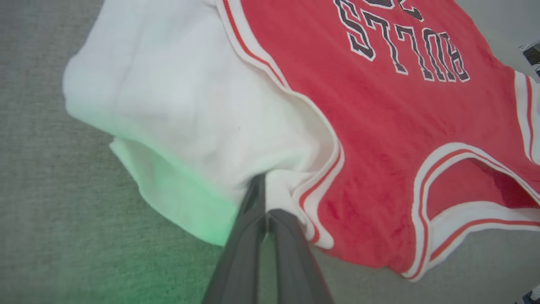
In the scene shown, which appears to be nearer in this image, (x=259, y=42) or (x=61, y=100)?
(x=61, y=100)

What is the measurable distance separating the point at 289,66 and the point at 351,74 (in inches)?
1.99

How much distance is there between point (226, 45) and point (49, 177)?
0.350ft

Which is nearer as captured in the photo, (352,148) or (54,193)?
(54,193)

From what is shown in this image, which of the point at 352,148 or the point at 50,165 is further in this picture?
the point at 352,148

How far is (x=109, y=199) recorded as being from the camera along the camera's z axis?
0.285ft

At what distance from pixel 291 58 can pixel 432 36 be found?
185mm

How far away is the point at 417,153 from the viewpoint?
0.503ft

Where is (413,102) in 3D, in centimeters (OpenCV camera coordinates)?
(11.8, -3.5, 16.6)

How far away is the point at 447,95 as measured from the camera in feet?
0.616

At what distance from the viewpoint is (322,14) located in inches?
6.24

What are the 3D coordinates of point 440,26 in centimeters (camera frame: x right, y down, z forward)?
(19.3, -13.5, 22.3)

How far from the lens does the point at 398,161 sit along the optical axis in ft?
0.477

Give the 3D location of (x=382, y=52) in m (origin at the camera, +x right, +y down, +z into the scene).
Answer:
(0.096, -0.079, 0.173)

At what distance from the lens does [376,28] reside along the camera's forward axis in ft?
0.586

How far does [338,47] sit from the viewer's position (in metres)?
0.153

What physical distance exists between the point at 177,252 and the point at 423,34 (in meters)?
0.283

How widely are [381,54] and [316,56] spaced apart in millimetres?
70

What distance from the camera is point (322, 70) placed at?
143 mm

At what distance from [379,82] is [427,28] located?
0.425 feet

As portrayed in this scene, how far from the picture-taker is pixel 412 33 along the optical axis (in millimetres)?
199
